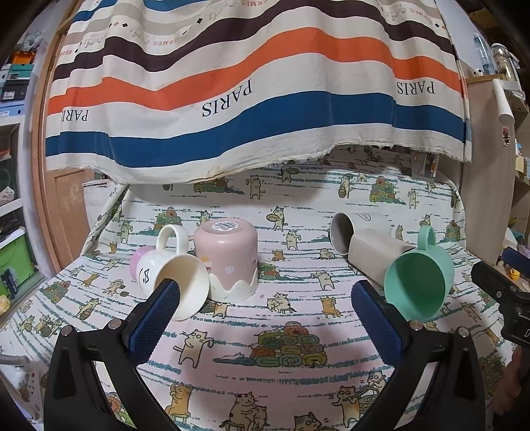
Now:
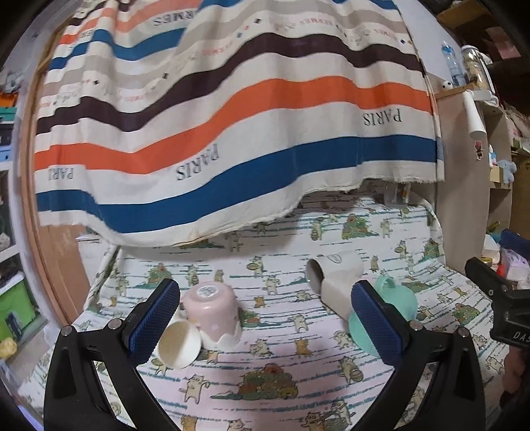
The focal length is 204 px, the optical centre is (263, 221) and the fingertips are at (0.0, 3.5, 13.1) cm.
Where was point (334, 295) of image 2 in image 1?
[364, 252]
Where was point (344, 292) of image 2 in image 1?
[376, 248]
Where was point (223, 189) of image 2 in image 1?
[252, 123]
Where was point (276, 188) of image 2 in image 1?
[310, 127]
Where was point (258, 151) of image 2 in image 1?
[294, 88]
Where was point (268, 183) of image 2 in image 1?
[302, 121]
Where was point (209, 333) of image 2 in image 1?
[221, 277]
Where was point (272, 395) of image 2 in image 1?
[294, 362]
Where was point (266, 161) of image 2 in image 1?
[302, 99]
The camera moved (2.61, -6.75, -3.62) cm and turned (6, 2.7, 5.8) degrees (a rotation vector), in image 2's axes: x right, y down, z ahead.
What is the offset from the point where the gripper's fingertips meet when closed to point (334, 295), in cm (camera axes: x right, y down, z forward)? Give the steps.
Same point in image 1: (364, 252)
Lens distortion: too large to triangulate
Depth: about 32.5 cm
Right of the camera: about 12.3 cm
Down from the camera: about 12.9 cm
From the fingertips = (right, down, depth) - fingertips = (12.3, 12.9, 32.5) - (0.0, 3.5, 13.1) = (12.3, 9.4, 19.4) cm
Between the fingers? no
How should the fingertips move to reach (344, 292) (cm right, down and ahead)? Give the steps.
Same point in image 1: (376, 248)
Lens distortion: too large to triangulate
Depth: about 30.6 cm
Right of the camera: about 13.4 cm
Down from the camera: about 11.8 cm
From the fingertips = (right, down, depth) - fingertips = (13.4, 11.8, 30.6) - (0.0, 3.5, 13.1) = (13.4, 8.3, 17.5) cm
Between the fingers? no
